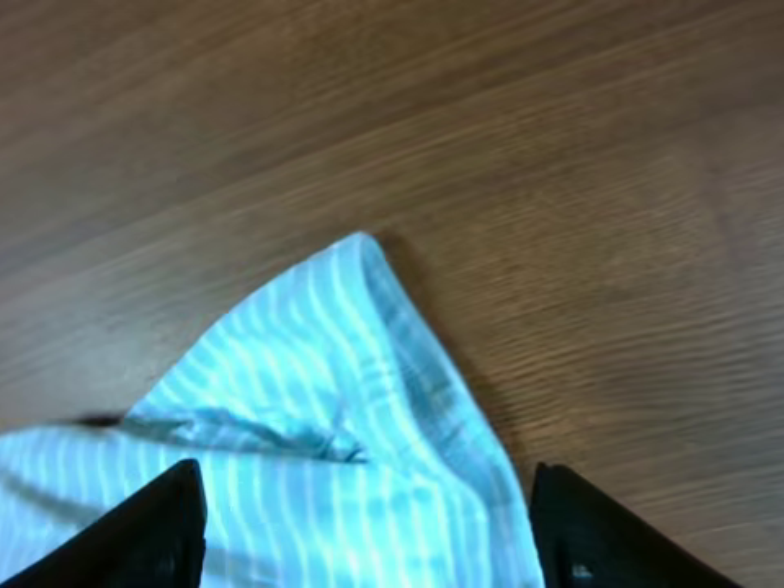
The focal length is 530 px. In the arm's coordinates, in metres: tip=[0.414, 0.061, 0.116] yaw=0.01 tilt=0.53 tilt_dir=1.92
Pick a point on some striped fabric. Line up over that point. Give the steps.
Striped fabric: at (317, 409)
Where the gripper would land: (435, 405)
Offset right in the image ≈ -0.047 m
Offset up in the image ≈ -0.004 m
Image right, in the arm's axes = (cos(yaw), sin(yaw)) = (cos(0.01), sin(0.01)) = (1.000, 0.010)
Image up, in the arm's axes = (-sin(yaw), cos(yaw)) = (-0.010, 1.000)
Move = offset right * image right + offset up * image up = -0.047 * (1.000, 0.010) + (-0.004) * (-0.010, 1.000) = (-0.047, -0.004) m
Goal = tip + move = (0.414, 0.061) + (-0.047, -0.004) = (0.367, 0.057) m
Length of the move = sqrt((-0.047)^2 + (-0.004)^2) = 0.047 m
Lined up before the move (within 0.02 m)? 0.047 >= 0.02, so no
